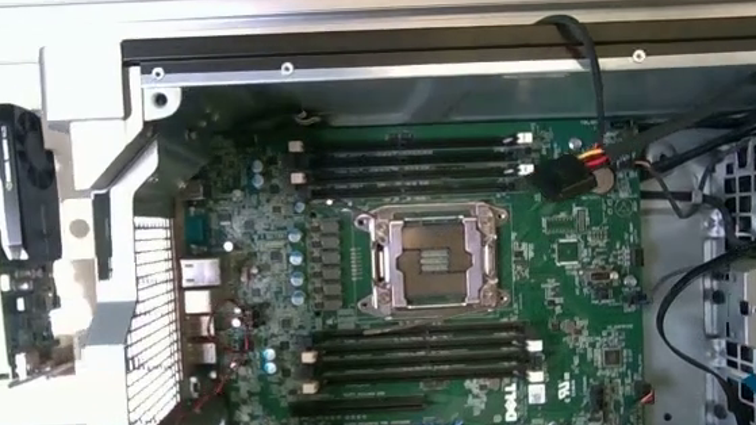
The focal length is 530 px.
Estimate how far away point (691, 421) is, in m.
0.377
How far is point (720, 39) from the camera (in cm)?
20.8
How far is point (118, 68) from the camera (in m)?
0.204
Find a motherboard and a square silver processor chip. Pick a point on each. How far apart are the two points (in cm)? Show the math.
Motherboard: pixel (405, 291), depth ≈ 35.8 cm
Square silver processor chip: pixel (434, 248), depth ≈ 35.7 cm
Gap across the image ≈ 3.5 cm
Depth gap = 35.8 − 35.7 = 0.1 cm
Straight-line distance = √(gap across the image² + depth gap²) = √(3.5² + 0.1²) = 3.5 cm
